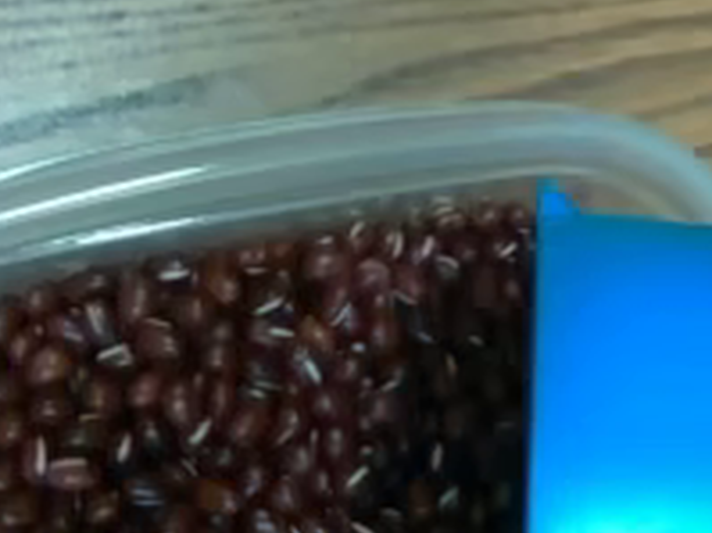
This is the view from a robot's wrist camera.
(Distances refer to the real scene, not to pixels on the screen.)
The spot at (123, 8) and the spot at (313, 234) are 7 cm apart.
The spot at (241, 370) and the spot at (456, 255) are 4 cm apart.
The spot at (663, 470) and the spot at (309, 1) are 16 cm apart.
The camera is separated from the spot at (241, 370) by 19 cm.
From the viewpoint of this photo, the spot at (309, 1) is 24 cm away.
